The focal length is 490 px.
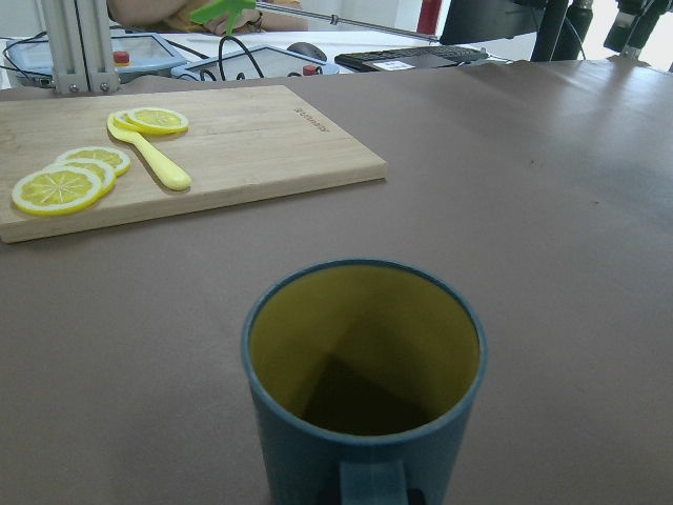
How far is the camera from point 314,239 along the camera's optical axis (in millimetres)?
435

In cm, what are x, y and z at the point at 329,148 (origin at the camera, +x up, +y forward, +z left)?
(11.8, 54.4, 0.8)

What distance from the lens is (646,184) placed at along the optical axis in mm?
593

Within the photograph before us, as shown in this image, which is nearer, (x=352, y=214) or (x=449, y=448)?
(x=449, y=448)

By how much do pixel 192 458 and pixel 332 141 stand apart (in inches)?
15.26

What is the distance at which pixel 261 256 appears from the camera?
0.405m

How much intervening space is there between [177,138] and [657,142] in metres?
0.692

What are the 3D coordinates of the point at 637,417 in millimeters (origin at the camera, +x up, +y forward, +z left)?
(-109, 329, -203)

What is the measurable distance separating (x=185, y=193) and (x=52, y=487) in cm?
26.1

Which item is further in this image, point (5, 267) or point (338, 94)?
point (338, 94)

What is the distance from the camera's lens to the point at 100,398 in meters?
0.282

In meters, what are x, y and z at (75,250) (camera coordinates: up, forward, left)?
(0.003, 0.369, 0.198)

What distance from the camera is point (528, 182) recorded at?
563 mm

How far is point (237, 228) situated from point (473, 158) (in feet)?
1.059

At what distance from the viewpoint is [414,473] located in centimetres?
15.5

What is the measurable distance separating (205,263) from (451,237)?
8.99 inches

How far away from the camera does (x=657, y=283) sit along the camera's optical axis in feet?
1.440

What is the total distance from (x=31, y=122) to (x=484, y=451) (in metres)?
0.525

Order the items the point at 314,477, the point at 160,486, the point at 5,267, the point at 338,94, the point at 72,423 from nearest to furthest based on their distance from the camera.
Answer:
the point at 314,477, the point at 160,486, the point at 72,423, the point at 5,267, the point at 338,94

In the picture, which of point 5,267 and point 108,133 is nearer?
point 5,267

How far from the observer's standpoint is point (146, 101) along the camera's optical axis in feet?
1.945

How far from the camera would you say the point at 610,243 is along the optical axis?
0.479 metres

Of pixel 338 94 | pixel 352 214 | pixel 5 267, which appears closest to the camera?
pixel 5 267
